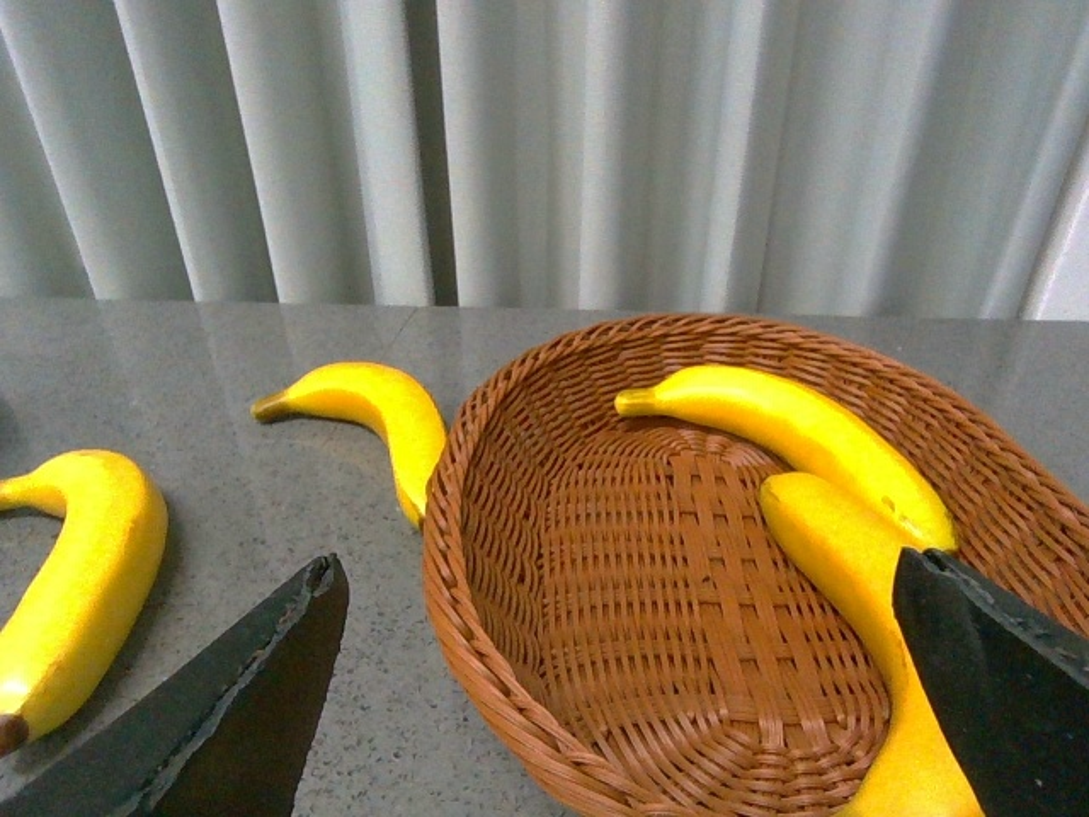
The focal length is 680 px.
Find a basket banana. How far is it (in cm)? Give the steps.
Location: (769, 409)
Edges: (666, 379), (937, 497)
Size in pixels = sqrt((937 - 666)**2 + (497 - 379)**2) = 296 px
Actual size ~ 15.6 cm
Depth = focal length * actual size / size in pixels = 680 * 15.6 / 296 = 35.8 cm
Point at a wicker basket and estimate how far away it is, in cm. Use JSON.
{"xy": [630, 630], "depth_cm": 27.8}
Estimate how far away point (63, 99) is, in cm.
56.6
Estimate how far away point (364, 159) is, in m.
0.59
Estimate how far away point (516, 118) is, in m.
0.58
